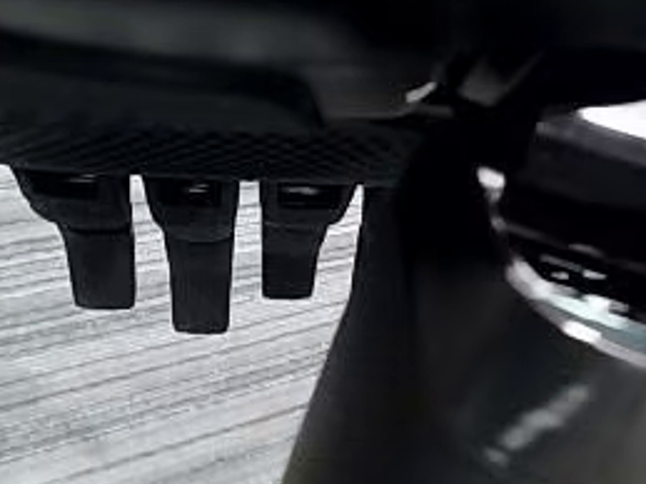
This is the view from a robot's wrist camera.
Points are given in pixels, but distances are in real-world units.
Estimate the distance that separates the spot at column 497, row 320 and the spot at column 357, row 382. No need to be exact. Answer: Around 2 centimeters.
Estimate the distance that separates the spot at column 447, row 447 and the spot at column 108, row 91. No need to be exact. Answer: Around 5 centimeters.
Estimate the distance that separates the spot at column 23, row 375 and the spot at column 148, row 375. No need to be exact. Answer: Around 9 centimeters.
Which sits in front relative to the camera, the spot at column 23, row 375 or the spot at column 447, row 447? Answer: The closer one is the spot at column 447, row 447.
Which is farther from the spot the photo was taken from, the spot at column 108, row 91 or the spot at column 148, row 375? Answer: The spot at column 148, row 375, I'd say.
For this image, determine the depth of the spot at column 497, row 320. No need to be exact. Answer: It's about 7 centimeters away.
Is the spot at column 33, row 482 located more distant from the camera compared to the spot at column 357, row 382? Answer: Yes
